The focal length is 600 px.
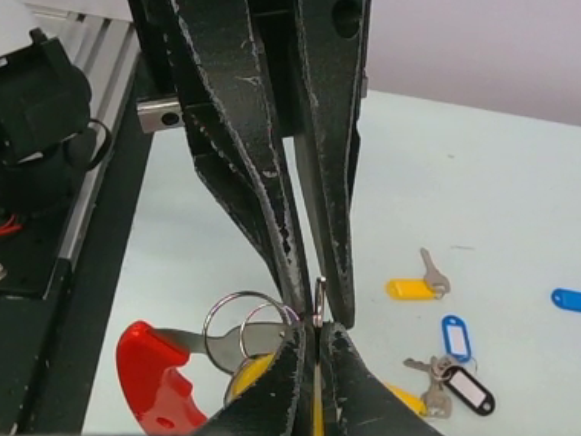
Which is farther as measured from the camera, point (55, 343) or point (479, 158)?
point (479, 158)

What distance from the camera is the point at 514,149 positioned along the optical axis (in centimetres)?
71.1

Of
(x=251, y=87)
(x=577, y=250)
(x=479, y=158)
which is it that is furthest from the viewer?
(x=479, y=158)

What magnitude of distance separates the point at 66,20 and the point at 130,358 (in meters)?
0.646

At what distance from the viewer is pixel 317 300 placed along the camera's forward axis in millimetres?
163

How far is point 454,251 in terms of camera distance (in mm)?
578

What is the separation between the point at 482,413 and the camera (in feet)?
1.495

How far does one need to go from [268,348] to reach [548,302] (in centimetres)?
46.9

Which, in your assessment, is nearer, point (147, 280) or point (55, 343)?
point (55, 343)

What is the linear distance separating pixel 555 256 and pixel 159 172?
1.330 feet

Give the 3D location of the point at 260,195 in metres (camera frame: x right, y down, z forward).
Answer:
(-0.008, -0.006, 0.159)

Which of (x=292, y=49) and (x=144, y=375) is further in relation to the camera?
(x=144, y=375)

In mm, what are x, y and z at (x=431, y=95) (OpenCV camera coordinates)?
(191, -164, 809)

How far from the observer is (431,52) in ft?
2.506

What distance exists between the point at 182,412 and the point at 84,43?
60.0 centimetres

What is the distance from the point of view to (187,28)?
14.7cm

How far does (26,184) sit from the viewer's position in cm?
47.7

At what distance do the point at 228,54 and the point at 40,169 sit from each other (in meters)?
0.372

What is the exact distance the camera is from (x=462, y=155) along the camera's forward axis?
2.250ft

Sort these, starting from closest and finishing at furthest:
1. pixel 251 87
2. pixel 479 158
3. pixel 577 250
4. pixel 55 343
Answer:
pixel 251 87
pixel 55 343
pixel 577 250
pixel 479 158

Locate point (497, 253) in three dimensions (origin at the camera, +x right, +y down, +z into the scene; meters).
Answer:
(0.207, 0.035, 0.586)

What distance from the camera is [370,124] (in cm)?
69.5

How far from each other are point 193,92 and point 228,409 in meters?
0.116
